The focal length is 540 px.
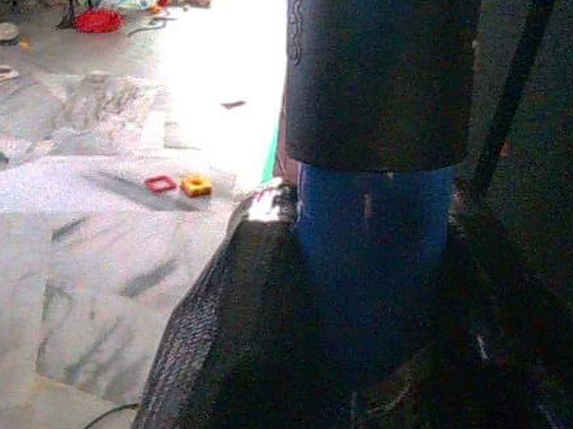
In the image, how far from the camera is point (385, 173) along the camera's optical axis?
0.062m

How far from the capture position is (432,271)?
70 millimetres

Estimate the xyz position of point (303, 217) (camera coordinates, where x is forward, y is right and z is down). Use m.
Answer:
(0.071, 0.002, 0.000)

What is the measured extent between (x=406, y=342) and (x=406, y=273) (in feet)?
0.034

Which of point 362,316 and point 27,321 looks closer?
point 362,316

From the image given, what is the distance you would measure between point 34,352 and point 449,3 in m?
1.164

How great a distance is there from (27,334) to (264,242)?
46.06 inches

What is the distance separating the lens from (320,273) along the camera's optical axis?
0.070 m

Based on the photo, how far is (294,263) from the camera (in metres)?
0.072

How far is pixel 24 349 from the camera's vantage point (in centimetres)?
107.3

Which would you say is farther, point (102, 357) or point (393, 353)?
point (102, 357)

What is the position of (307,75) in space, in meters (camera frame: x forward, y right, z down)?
(0.063, 0.003, -0.017)

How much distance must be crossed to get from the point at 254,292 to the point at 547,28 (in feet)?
1.062

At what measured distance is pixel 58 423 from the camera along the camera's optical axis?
960mm

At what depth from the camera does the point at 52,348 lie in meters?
1.081

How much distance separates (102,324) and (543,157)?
3.275ft

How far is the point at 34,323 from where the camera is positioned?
112.9cm

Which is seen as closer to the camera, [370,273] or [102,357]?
[370,273]

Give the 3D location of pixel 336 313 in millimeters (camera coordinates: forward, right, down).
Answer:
(71, 7, 13)

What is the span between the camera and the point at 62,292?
120.4 cm
